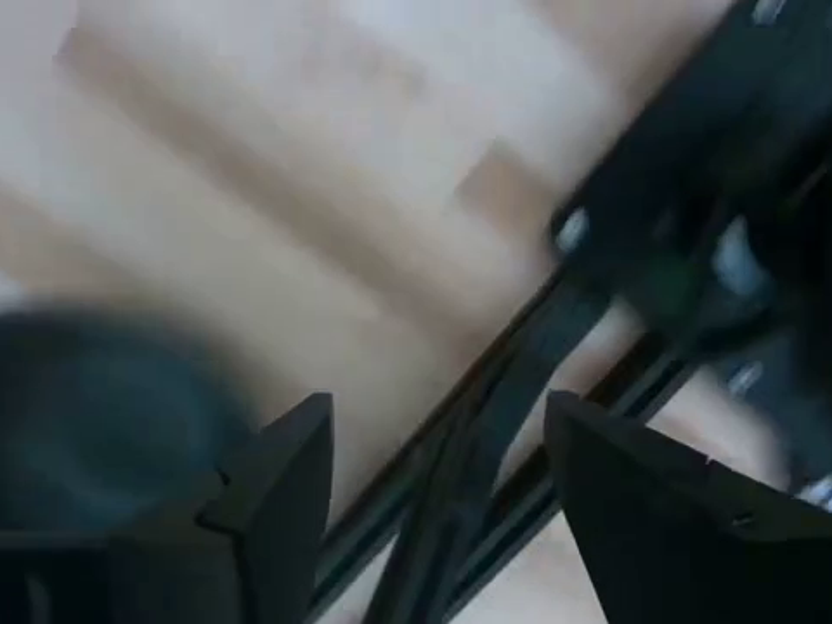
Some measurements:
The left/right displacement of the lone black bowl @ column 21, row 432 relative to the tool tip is 17 centimetres left.
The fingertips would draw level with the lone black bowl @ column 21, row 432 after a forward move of 11 centimetres.
